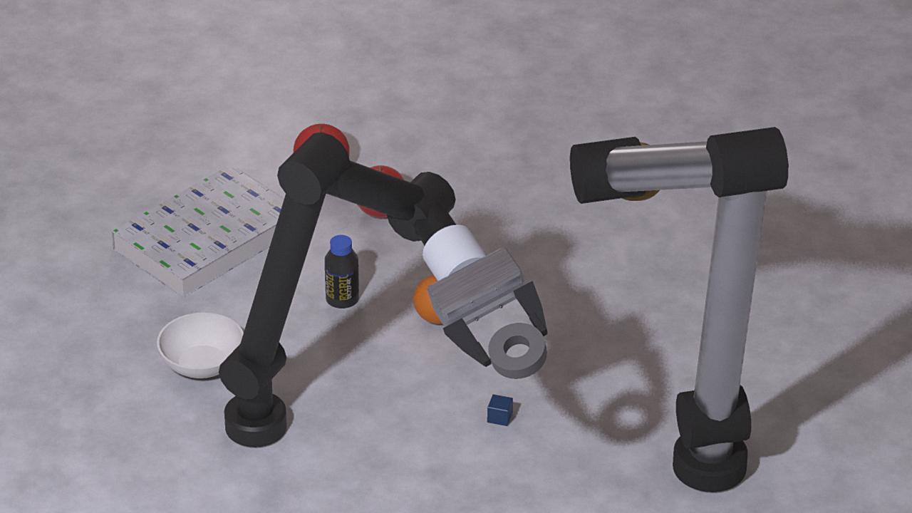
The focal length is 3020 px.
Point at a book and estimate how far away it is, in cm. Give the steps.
Position in the image: (201, 231)
Edges: (140, 268), (274, 193)
Apparent size = sqrt((274 - 140)^2 + (268 - 193)^2) = 154 px
Real size: about 22.9 cm
Depth = focal length * real size / apparent size = 3020 * 22.9 / 154 = 449.1 cm
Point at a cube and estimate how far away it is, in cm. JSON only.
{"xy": [499, 410], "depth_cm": 397.9}
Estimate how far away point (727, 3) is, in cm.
477.4
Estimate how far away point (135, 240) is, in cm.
424.8
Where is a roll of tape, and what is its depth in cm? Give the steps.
Position in the image: (524, 362)
Edges: (490, 358), (544, 343)
Apparent size = sqrt((544 - 490)^2 + (358 - 343)^2) = 56 px
Real size: about 6.8 cm
Depth = focal length * real size / apparent size = 3020 * 6.8 / 56 = 366.7 cm
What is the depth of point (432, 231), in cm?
375.5
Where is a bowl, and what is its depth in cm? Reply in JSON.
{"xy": [198, 343], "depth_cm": 411.5}
